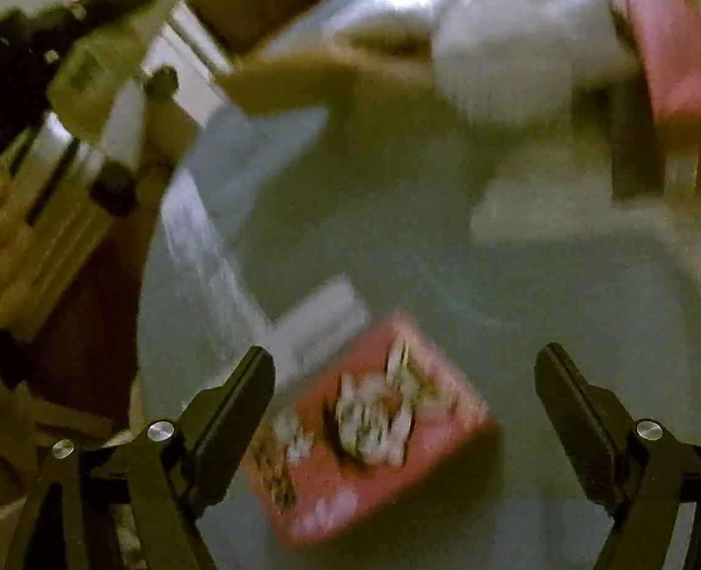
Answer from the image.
**i need the depth for the spot at [123, 110]
Reply in plain English.**
It's about 493 millimeters away.

**From the camera's viewpoint, is the spot at [474, 50] closer in than the spot at [674, 314]?**
Nope

**Please estimate how far the spot at [474, 50] lies from the spot at [221, 432]. Reply in plain English.**
Around 167 millimeters.

**Estimate depth: the spot at [221, 432]. Reply in plain English.**
Roughly 83 millimeters from the viewpoint.

**Could you estimate how far the spot at [479, 547] is from the camera? Reply in plain English.**
Close to 116 millimeters.

**Report the depth value at the spot at [353, 535]. Reply in plain English.**
Somewhere near 141 millimeters.

**Give the 3D distance separating the spot at [674, 314] and the spot at [642, 265]. Reply in plain English.**
I get 25 millimeters.

**Is it more than 200 millimeters from the camera to the spot at [642, 265]?**
Nope

